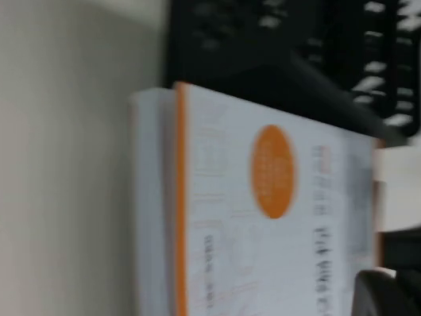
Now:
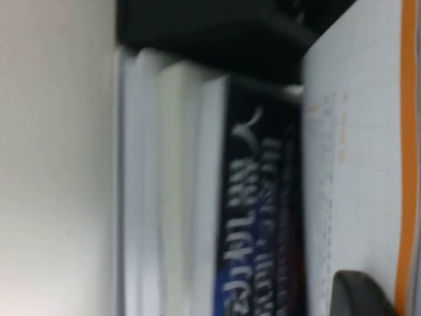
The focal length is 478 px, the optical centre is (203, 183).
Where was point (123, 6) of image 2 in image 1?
[175, 58]
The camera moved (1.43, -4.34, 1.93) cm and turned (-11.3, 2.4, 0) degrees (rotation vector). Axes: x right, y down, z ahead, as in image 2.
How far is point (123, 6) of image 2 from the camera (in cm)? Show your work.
Match in image 1: (175, 58)
Lens distortion: small
With the camera's turn undone = (175, 58) rotated by (11.3, -2.4, 0) degrees = (152, -50)
Shift in y = -50 − 6 = -56 px
Pixels from centre = -50 − 183 = -233 px
Depth = (focal length × move down − pixels from centre × move ahead) ÷ shift = (478 × (-4.34) − (-233) × 1.93) ÷ (-56) = (-2074.52 − (-449.69)) ÷ (-56) = -1624.83 ÷ (-56) = 29.0 cm
